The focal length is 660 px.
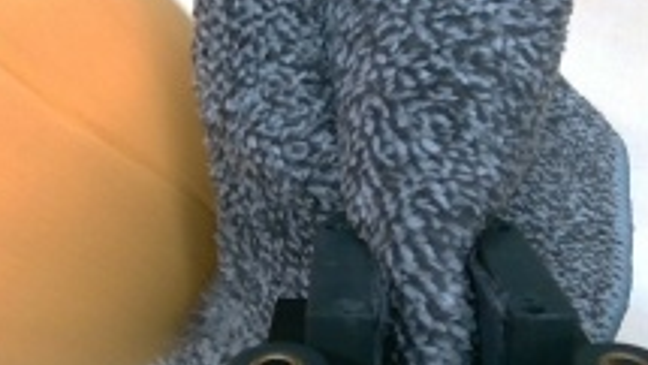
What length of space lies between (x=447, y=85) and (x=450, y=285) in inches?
1.01

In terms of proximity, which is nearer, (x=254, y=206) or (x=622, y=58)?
(x=254, y=206)

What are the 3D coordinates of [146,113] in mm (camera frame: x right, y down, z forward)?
(-38, -15, 142)

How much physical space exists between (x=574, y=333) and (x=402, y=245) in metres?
0.02

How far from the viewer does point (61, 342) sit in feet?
0.47

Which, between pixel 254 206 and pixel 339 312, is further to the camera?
pixel 254 206

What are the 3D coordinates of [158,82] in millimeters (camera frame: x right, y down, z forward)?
(-35, -21, 141)

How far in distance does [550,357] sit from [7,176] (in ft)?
0.35

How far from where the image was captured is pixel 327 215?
0.307 ft

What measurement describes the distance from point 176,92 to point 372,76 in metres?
0.06

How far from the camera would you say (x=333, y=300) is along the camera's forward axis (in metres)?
0.07

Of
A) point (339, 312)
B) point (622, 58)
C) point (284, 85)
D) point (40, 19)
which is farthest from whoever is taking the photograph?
point (622, 58)

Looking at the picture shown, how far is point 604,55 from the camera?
226 millimetres

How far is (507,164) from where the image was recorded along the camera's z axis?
8.5 centimetres

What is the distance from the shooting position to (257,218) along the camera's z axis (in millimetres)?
98

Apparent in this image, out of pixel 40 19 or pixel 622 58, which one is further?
pixel 622 58

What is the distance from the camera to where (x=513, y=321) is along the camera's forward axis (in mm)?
71

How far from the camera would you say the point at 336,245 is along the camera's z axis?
8.8 centimetres

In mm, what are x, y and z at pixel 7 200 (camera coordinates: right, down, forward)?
(-62, 4, 131)

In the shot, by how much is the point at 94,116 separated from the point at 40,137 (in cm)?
1.1

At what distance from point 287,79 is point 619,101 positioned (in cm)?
16.2

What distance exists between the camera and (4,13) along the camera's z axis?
0.427ft

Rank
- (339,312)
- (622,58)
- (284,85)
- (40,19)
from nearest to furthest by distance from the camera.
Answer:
(339,312) → (284,85) → (40,19) → (622,58)
